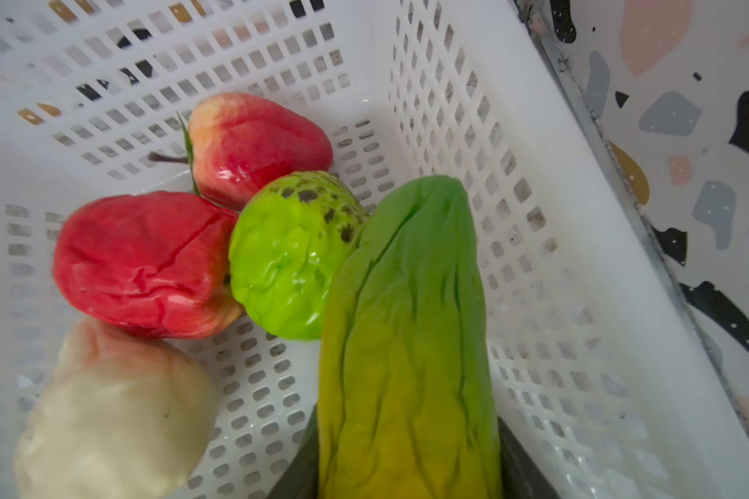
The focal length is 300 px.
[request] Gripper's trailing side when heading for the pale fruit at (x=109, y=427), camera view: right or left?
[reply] right
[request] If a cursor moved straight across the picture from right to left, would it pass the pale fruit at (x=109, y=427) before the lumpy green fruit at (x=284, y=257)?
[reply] no
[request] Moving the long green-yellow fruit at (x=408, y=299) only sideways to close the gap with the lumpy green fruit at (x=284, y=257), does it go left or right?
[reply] left
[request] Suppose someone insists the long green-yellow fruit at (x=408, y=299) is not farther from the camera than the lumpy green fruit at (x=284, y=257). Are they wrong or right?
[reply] right
